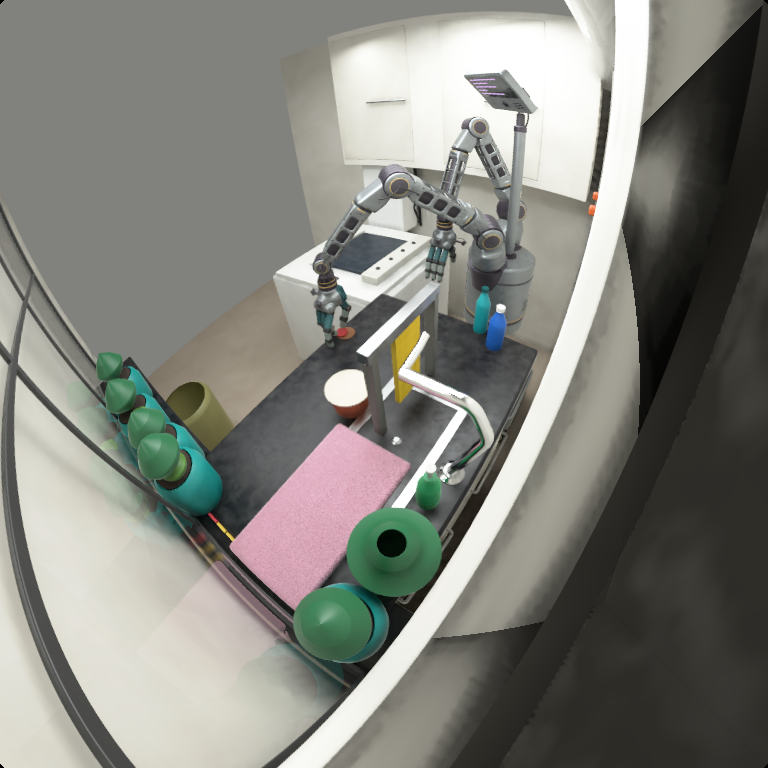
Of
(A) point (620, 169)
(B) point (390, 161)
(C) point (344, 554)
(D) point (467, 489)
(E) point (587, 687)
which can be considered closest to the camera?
(A) point (620, 169)

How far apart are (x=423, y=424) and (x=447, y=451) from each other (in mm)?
134

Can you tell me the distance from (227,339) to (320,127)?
2321 millimetres

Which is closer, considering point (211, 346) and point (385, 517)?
point (385, 517)

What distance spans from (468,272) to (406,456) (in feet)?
3.31

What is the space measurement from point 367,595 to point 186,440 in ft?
2.68

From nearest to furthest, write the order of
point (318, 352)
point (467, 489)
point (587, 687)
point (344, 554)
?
point (587, 687) → point (344, 554) → point (467, 489) → point (318, 352)

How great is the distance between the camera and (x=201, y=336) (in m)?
3.23

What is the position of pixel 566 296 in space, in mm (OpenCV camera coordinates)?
(1421, -681, 2201)

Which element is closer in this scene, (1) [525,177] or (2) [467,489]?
(2) [467,489]

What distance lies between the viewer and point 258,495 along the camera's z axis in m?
1.03

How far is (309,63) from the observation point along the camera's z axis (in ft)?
5.93

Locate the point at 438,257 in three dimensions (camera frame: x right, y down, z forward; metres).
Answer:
(0.275, -0.639, 1.547)

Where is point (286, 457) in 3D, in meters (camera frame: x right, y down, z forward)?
(-0.355, 0.267, 1.129)

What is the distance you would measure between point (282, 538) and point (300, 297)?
65.68 inches

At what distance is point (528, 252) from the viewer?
1.48m

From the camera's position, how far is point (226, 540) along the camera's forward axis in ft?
3.06

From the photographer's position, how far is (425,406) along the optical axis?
1.21 m

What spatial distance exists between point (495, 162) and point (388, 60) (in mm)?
1108

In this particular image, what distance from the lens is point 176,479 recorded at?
849mm

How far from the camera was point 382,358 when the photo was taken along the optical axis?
1418 millimetres

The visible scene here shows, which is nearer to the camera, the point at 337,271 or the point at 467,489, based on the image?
the point at 467,489

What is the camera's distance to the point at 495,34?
0.93 m
